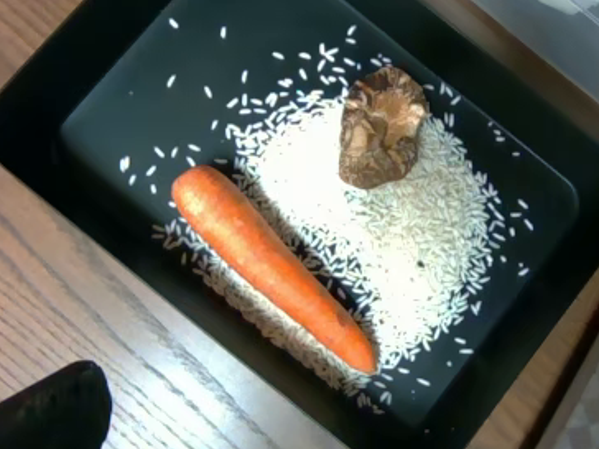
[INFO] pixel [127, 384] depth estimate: 29 centimeters
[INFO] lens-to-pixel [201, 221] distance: 26 centimeters
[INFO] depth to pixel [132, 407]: 29 centimeters
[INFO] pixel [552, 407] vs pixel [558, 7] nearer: pixel [558, 7]
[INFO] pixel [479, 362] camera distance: 27 centimeters
